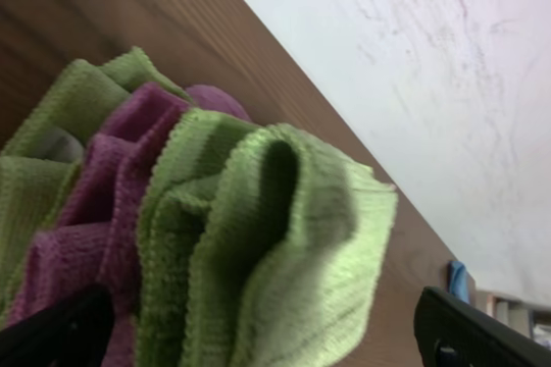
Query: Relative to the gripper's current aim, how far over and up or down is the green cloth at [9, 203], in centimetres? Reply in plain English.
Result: The planar move that aligns the end effector with the green cloth at [9, 203] is 8.2 centimeters left and 1.9 centimeters up.
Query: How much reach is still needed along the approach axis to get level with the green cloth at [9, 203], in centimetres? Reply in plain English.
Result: The approach depth from the fingertips to the green cloth at [9, 203] is about 2.4 centimeters.
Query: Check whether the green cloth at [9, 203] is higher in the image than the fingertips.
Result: Yes.
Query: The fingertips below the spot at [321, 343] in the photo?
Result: No.
